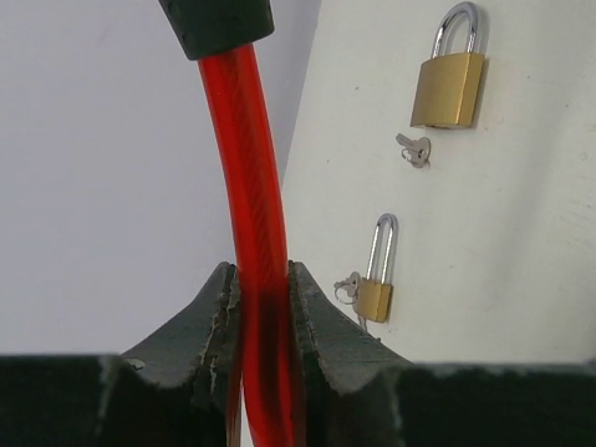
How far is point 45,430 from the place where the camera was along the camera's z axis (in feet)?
0.10

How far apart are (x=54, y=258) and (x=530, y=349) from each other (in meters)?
0.52

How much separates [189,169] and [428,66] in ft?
1.16

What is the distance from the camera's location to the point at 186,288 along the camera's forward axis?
625 mm

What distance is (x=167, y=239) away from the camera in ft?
1.96

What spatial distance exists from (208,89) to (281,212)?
0.109ft

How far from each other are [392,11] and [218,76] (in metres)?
0.32

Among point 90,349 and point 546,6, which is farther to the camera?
point 90,349

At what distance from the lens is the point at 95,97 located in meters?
0.52

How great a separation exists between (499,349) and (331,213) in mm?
222

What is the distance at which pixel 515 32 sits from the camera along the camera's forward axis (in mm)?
251

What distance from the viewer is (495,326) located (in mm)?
243

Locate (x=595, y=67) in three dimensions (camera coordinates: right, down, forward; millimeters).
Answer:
(123, -64, 206)

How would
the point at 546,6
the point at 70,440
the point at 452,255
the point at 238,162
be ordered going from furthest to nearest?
the point at 452,255 → the point at 546,6 → the point at 238,162 → the point at 70,440

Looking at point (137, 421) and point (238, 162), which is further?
point (238, 162)

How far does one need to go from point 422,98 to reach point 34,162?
434 millimetres

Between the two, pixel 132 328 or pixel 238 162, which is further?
pixel 132 328

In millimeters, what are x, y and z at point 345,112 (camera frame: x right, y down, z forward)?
(42, -99, 437)

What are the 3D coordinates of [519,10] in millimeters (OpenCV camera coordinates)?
(112, -108, 250)

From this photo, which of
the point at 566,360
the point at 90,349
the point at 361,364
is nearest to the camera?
the point at 361,364

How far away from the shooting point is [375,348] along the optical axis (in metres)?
0.08

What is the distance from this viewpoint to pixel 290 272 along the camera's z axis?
0.431ft

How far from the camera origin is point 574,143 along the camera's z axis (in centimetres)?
21.3
